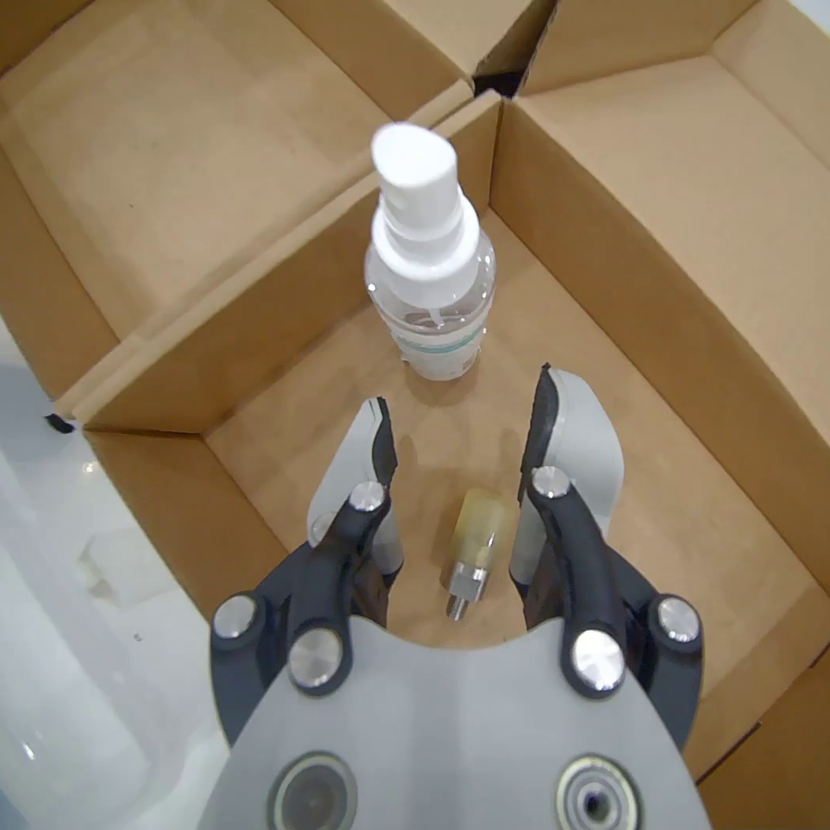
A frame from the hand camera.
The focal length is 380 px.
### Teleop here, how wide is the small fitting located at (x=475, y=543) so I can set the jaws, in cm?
2.1cm

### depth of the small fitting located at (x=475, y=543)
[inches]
6.9in

